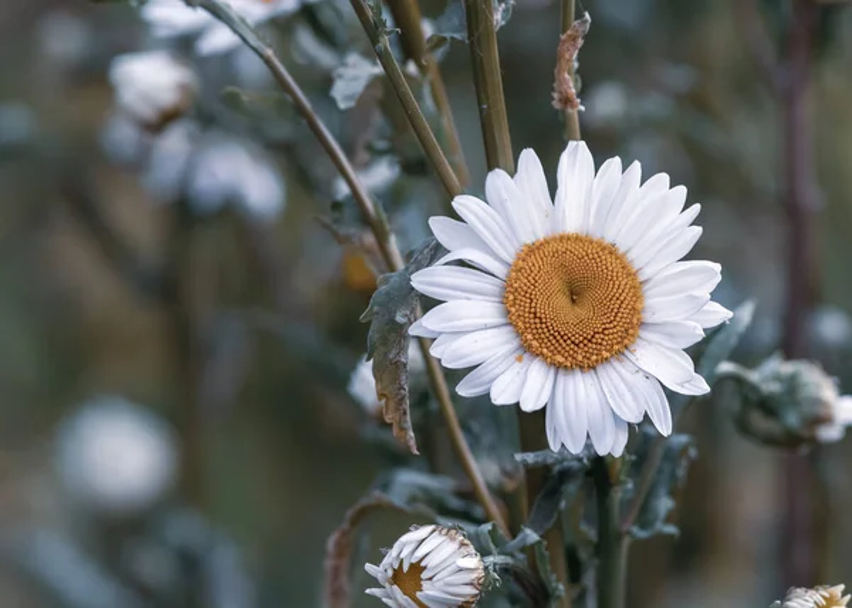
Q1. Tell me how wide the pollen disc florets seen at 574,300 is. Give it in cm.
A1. around 2.0 centimetres

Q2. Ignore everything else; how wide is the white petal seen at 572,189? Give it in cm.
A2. around 0.5 centimetres

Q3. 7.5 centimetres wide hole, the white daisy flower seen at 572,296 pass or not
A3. yes

